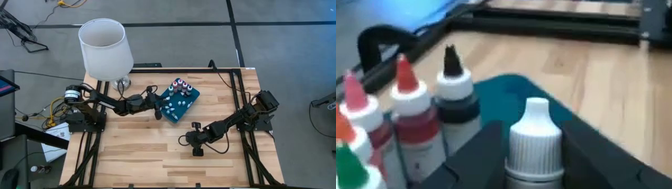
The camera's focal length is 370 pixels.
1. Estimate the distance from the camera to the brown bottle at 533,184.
0.097 meters
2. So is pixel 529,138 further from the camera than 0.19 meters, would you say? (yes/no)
no
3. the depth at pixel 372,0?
3.546 meters
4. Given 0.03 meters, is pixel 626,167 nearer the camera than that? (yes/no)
no
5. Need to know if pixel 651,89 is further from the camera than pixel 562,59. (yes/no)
no
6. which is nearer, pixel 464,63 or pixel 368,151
pixel 368,151
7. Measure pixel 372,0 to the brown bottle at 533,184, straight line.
3.810 meters
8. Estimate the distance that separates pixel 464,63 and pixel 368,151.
0.300 meters
